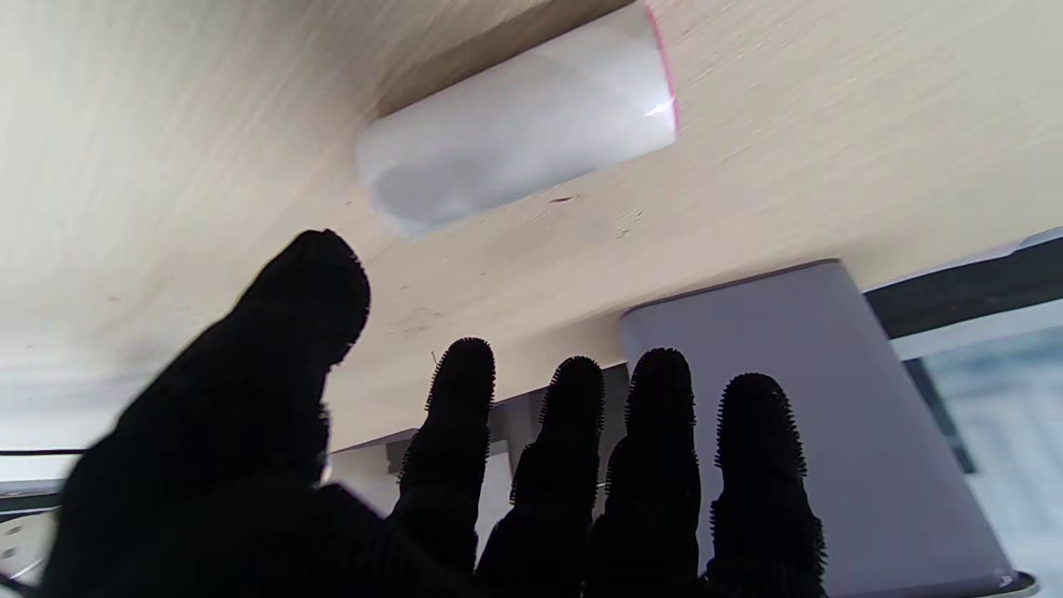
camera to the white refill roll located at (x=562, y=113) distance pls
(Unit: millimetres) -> Close to 140 millimetres.
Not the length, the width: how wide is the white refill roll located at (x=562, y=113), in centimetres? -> I'd estimate 4.1 centimetres.
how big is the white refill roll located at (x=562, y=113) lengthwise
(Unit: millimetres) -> around 104 millimetres
